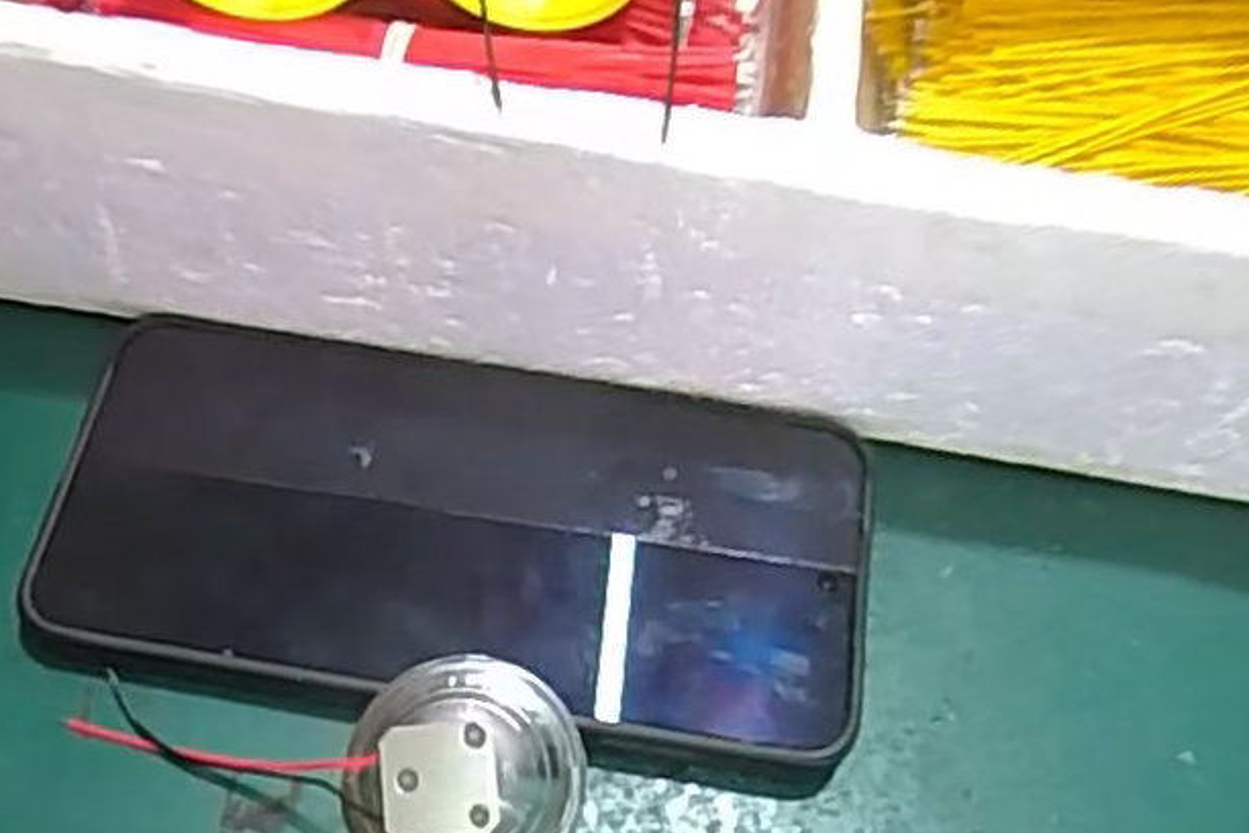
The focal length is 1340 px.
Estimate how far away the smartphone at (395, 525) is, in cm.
28.0
